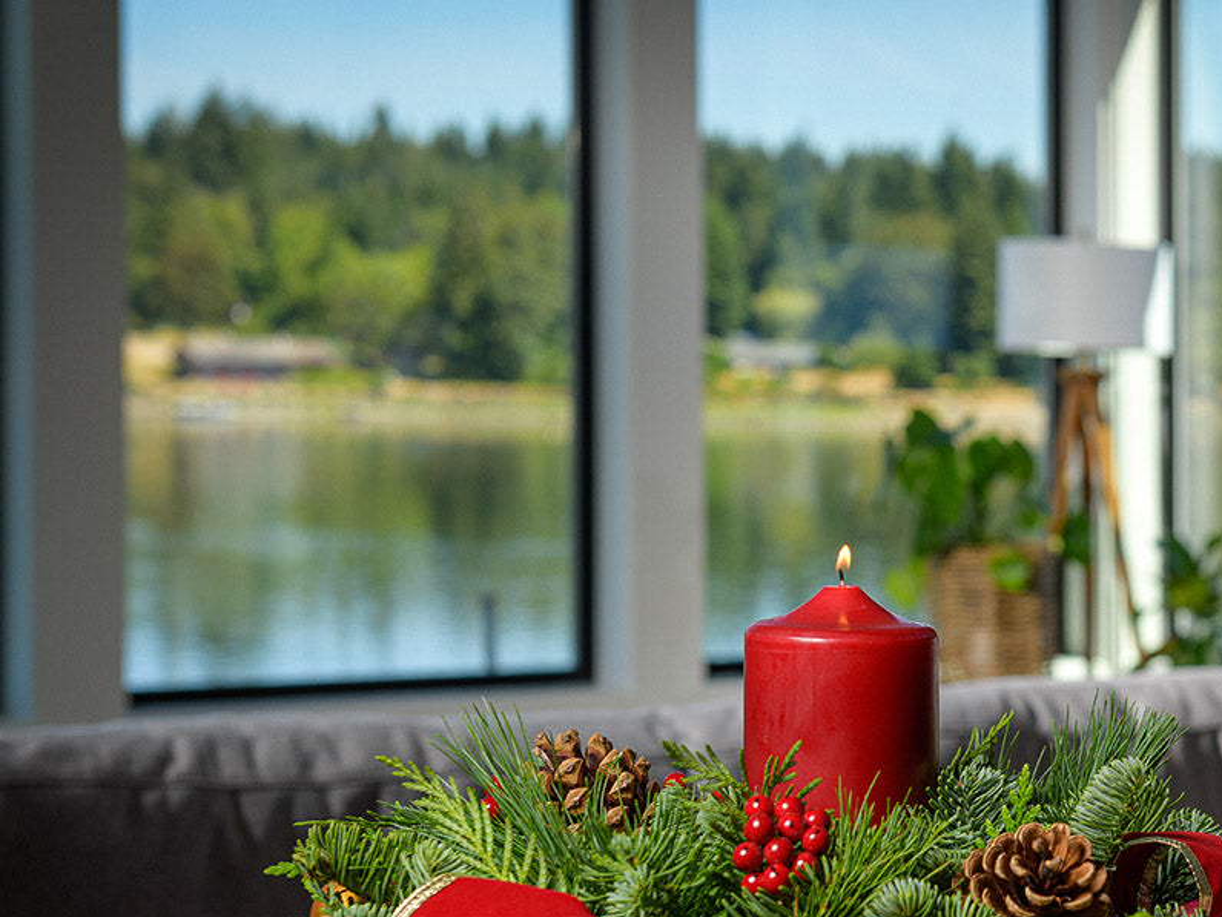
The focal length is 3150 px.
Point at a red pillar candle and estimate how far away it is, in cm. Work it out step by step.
Location: (843, 698)
Opposite edges: (789, 612), (912, 801)
Span in the image = √((912 - 789)² + (801 - 612)²) = 225 px
True span ≈ 9.0 cm
Distance = focal length × true span / span in the image = 3150 × 9.0 / 225 = 126.0 cm
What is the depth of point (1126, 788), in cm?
126.5
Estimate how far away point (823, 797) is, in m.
1.262
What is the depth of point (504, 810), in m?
1.308
